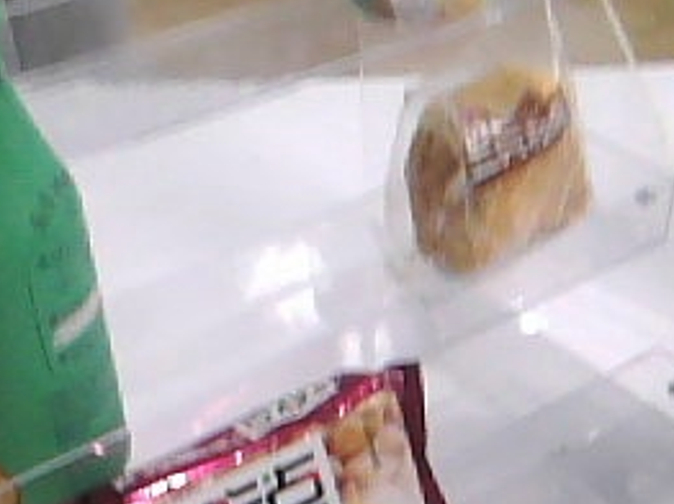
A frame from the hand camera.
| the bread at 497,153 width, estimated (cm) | 7 |
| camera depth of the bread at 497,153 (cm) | 49 |
